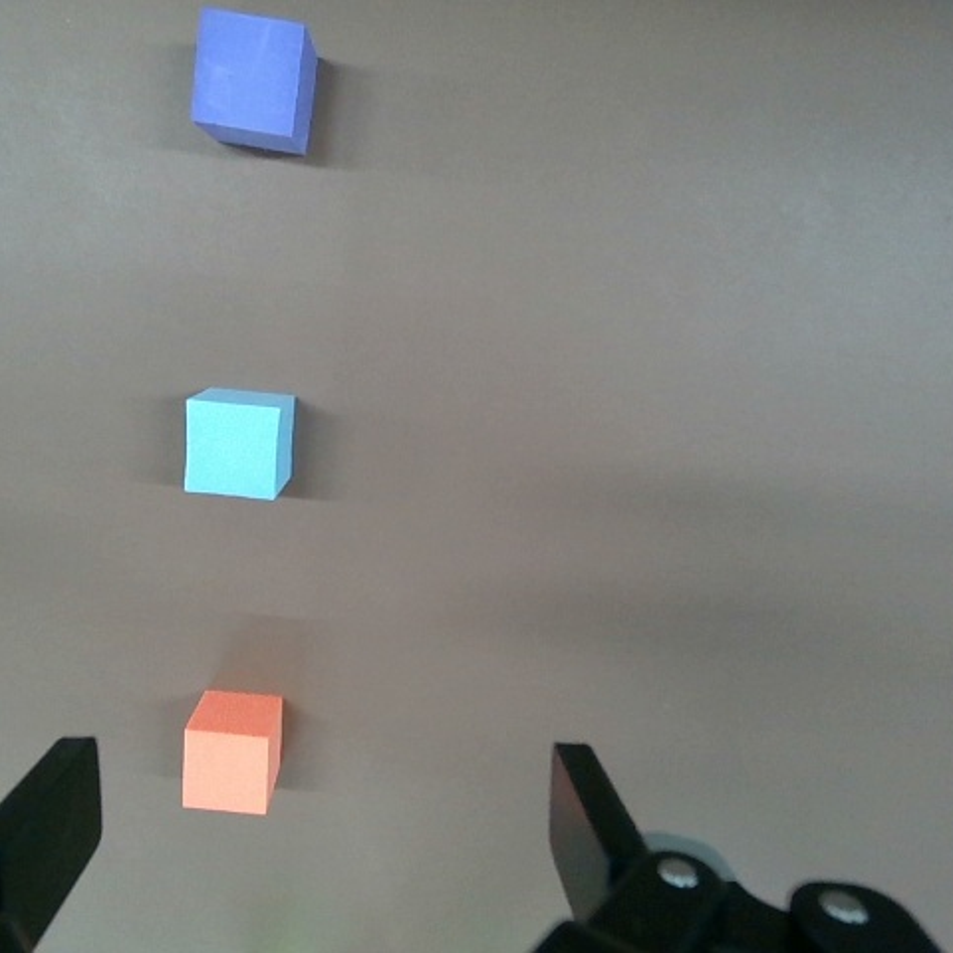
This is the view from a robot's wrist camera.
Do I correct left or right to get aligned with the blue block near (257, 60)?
Left, as far as I can tell.
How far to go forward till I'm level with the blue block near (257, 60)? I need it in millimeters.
The blue block near (257, 60) is 300mm ahead.
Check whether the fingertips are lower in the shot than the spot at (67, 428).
Yes.
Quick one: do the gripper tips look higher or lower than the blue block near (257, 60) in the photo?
In the photo, the gripper tips appear lower than the blue block near (257, 60).
